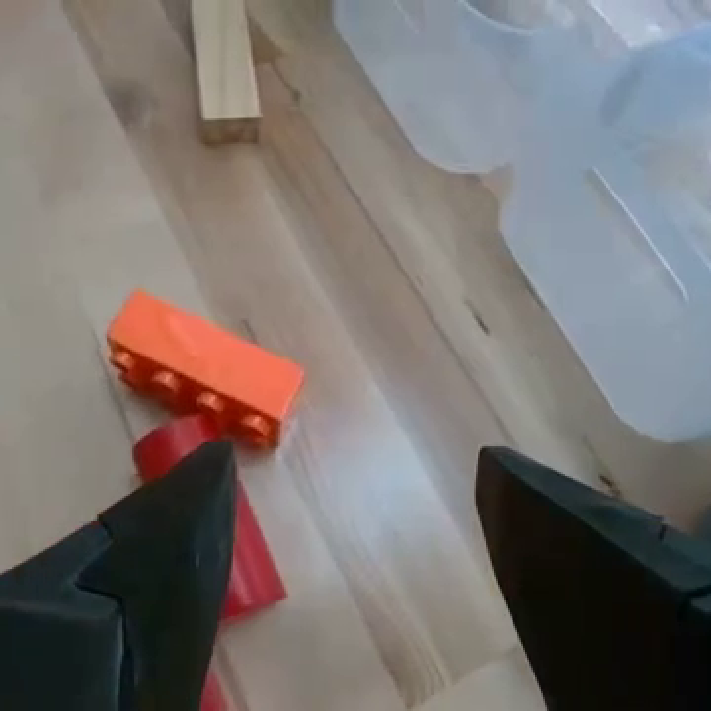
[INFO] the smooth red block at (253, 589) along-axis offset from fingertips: 53 mm.
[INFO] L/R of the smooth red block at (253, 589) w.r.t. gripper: Left.
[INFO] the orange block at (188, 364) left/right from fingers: Left 47 mm.
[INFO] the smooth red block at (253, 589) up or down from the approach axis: Down.
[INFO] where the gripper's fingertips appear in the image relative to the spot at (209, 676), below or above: Above.
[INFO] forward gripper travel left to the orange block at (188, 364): 94 mm.
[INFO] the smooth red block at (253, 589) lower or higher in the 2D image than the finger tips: Lower.
